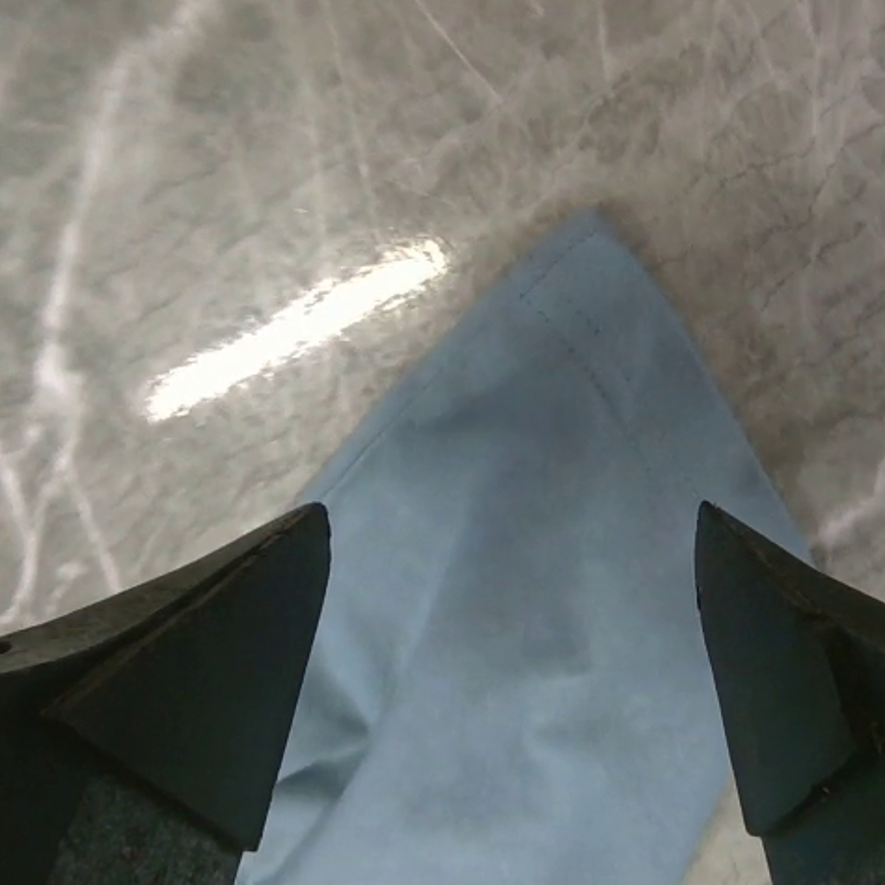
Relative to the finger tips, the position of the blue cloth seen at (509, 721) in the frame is lower.
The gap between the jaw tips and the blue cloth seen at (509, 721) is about 7.6cm.
